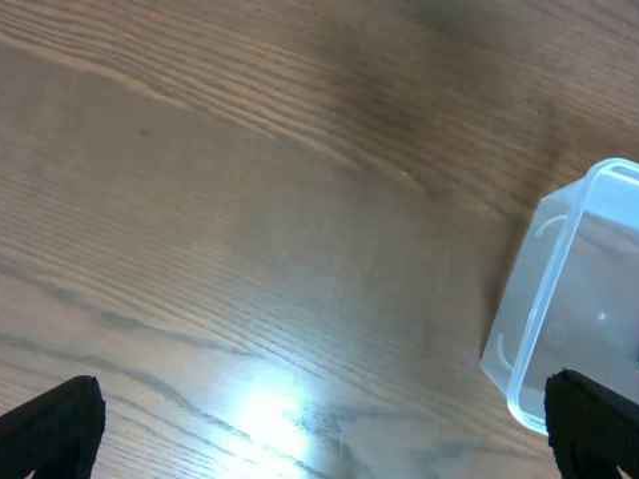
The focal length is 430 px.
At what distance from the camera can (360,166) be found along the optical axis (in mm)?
377

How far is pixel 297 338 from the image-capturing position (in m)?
0.37

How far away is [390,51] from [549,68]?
14.2 cm

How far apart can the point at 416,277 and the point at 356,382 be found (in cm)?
10.3

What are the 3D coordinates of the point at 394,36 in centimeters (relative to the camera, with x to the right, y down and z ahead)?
(6.7, -18.1, 38.2)

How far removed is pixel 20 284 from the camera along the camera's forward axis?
0.39 m

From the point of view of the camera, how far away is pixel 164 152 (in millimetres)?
386

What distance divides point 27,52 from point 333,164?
0.967ft

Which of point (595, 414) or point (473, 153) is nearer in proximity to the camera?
point (595, 414)

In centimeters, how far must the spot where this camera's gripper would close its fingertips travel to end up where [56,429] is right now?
5.4

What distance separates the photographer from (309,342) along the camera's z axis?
1.218ft

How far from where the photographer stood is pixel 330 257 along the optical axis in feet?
1.23

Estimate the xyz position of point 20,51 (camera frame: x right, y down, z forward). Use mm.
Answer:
(-269, -170, 398)

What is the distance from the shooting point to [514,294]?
1.116 ft

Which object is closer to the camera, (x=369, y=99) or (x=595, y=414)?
(x=595, y=414)

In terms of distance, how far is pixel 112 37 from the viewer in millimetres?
395

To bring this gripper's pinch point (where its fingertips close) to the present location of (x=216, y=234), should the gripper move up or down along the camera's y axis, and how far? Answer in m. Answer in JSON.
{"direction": "up", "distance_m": 0.038}

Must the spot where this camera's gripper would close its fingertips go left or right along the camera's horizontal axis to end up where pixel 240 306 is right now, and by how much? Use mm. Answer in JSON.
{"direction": "left", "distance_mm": 71}

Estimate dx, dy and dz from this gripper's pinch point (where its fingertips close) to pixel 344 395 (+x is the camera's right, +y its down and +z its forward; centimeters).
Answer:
(1.8, 10.0, 27.2)

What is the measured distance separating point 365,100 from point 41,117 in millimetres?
289

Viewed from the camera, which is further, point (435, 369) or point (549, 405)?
point (435, 369)

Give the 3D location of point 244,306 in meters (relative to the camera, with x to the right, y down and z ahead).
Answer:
(-0.064, 0.058, 0.376)

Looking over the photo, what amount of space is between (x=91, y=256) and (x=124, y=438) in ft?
0.52

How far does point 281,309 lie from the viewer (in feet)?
1.23

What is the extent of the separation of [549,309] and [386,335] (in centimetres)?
14.2
